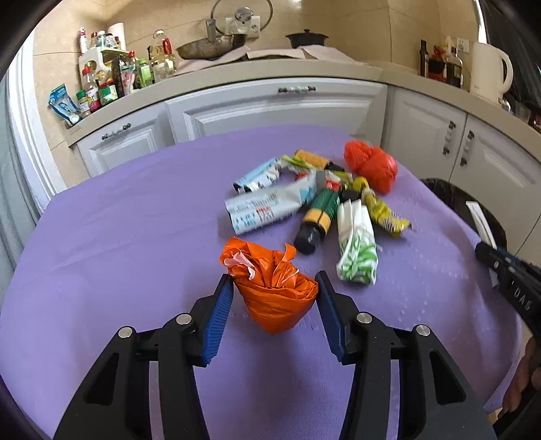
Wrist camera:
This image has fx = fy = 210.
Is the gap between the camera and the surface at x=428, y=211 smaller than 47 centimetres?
yes
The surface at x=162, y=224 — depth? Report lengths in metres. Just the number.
0.212
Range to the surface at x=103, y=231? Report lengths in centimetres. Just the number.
21.4
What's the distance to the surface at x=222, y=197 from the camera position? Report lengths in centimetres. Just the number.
24.0
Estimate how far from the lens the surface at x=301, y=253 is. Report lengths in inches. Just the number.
6.7
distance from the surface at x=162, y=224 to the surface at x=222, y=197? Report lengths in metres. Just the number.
0.078
